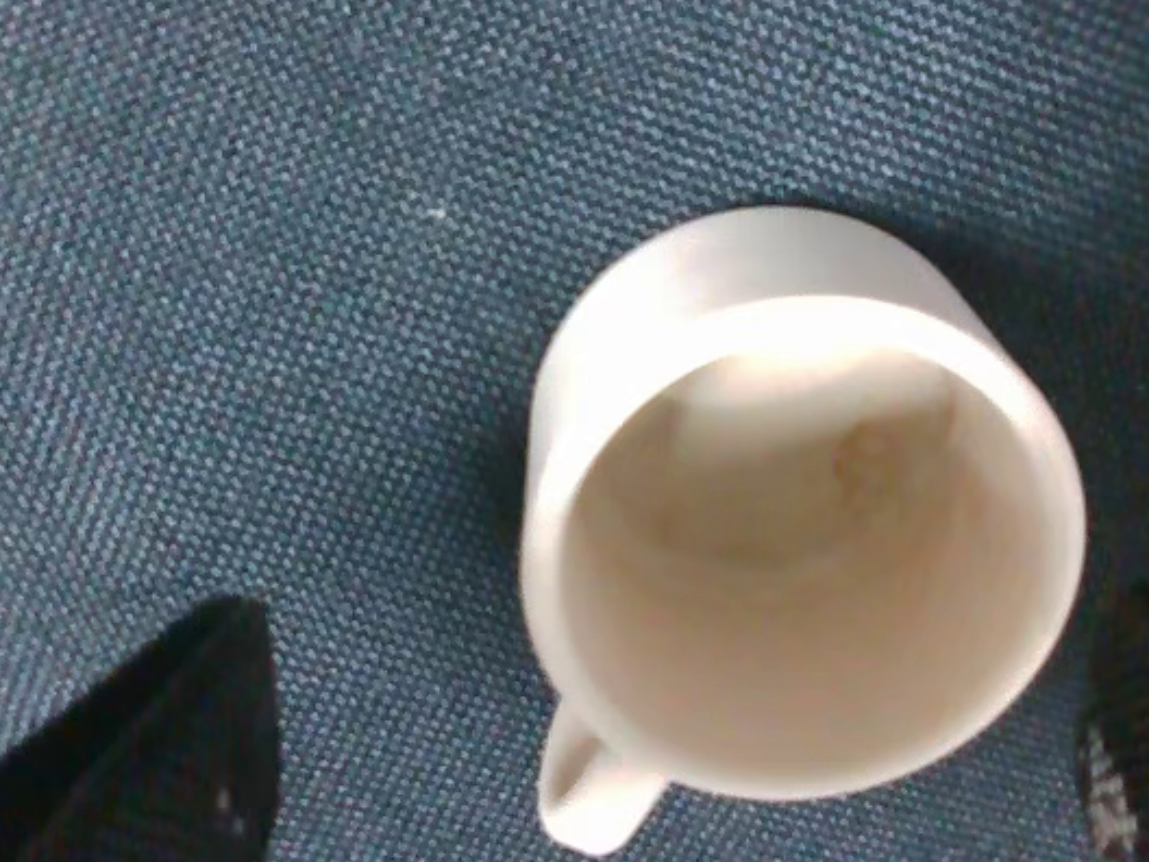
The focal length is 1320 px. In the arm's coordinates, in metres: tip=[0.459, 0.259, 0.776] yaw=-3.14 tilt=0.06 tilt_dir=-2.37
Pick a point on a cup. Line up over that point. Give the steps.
Cup: pixel (804, 538)
Going straight down, the gripper lands at: (648, 520)
Offset right in the picture ≈ 0.019 m
Offset up in the picture ≈ -0.005 m
Picture right, in the arm's axes = (cos(yaw), sin(yaw)) = (cos(-3.14), sin(-3.14)) = (-1.000, -0.002)
Picture up, in the arm's axes = (-sin(yaw), cos(yaw)) = (0.002, -1.000)
Move = offset right × picture right + offset up × picture up = 0.019 × (-1.000, -0.002) + (-0.005) × (0.002, -1.000) = (-0.019, 0.005) m
Goal = tip + move = (0.459, 0.259) + (-0.019, 0.005) = (0.440, 0.264) m
Length of the move = √((-0.019)² + 0.005²) = 0.01965 m
Lined up before moving (within 0.02 m)? 0.01965 < 0.02, so yes
